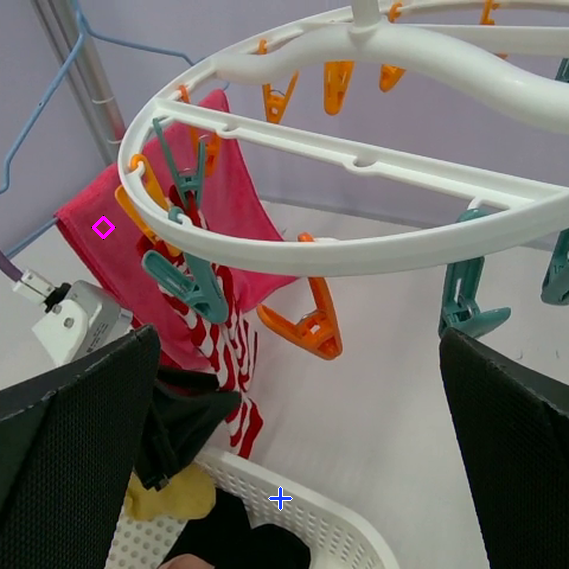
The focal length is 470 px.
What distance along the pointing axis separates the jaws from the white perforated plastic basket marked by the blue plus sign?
About 0.03 m
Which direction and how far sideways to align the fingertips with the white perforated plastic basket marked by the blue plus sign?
Left: 0.02 m
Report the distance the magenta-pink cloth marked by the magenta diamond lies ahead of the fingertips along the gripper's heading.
About 0.23 m
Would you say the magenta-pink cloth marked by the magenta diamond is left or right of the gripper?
Left
